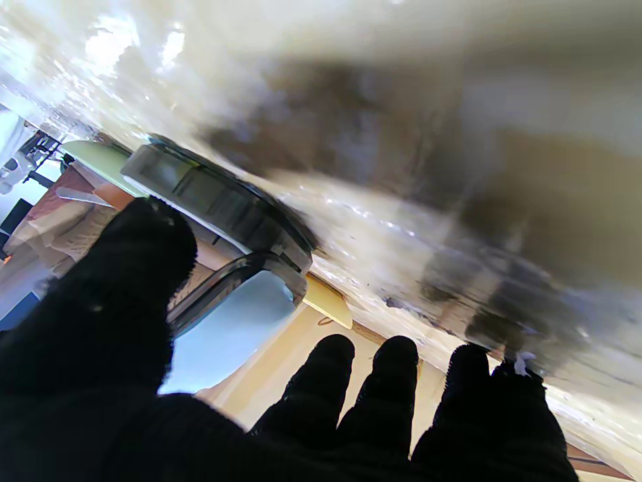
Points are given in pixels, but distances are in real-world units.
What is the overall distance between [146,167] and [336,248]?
0.074 meters

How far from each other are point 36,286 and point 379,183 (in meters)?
1.087

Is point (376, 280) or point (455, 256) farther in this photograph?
point (376, 280)

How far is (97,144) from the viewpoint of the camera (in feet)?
0.819

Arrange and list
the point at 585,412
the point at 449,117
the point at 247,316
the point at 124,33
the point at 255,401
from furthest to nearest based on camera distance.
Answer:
1. the point at 255,401
2. the point at 585,412
3. the point at 247,316
4. the point at 124,33
5. the point at 449,117

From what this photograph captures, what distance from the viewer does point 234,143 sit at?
0.093 m

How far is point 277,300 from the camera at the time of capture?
0.137 m

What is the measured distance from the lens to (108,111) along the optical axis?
0.156m

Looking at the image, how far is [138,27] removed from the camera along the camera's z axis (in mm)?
65

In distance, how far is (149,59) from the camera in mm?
79

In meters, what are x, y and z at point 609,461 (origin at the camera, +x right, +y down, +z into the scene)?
(0.268, 0.205, 0.310)

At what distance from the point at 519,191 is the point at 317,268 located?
0.193 metres

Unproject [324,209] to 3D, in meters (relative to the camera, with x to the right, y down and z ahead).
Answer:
(0.001, -0.008, 0.100)

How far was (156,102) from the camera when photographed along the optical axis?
0.330 feet

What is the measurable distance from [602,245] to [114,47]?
3.98 inches

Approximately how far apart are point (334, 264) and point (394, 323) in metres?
0.104

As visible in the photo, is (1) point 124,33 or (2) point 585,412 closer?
(1) point 124,33

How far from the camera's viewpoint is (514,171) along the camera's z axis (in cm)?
4.1

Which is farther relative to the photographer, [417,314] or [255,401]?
[255,401]

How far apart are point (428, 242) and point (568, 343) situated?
4.6cm

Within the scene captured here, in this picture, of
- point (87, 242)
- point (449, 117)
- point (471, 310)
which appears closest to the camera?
point (449, 117)

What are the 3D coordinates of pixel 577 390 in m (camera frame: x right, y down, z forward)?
(0.093, 0.054, 0.123)

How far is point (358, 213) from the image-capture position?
0.088 meters
